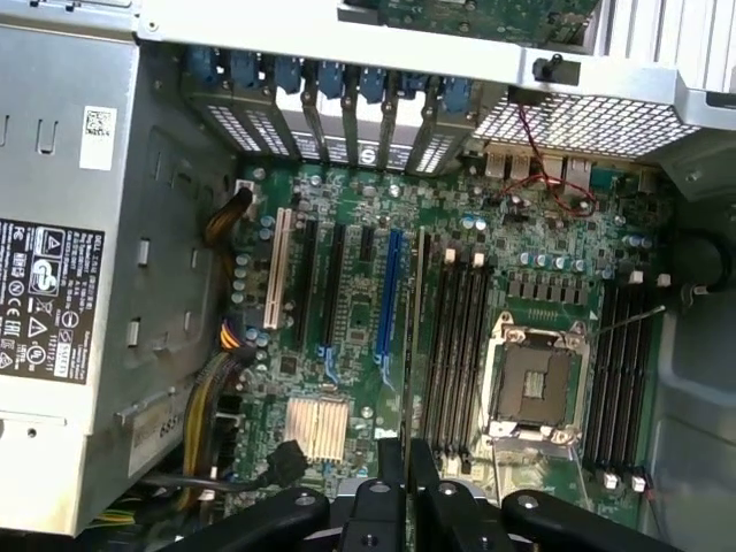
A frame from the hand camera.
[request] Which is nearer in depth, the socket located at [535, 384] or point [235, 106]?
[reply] point [235, 106]
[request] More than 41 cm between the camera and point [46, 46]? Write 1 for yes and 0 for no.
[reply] 0
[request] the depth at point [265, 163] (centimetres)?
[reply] around 33.6 cm
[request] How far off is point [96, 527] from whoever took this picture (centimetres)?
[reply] around 27.0 cm
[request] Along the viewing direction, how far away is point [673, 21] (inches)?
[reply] around 14.3 in
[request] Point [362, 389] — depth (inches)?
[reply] around 13.3 in
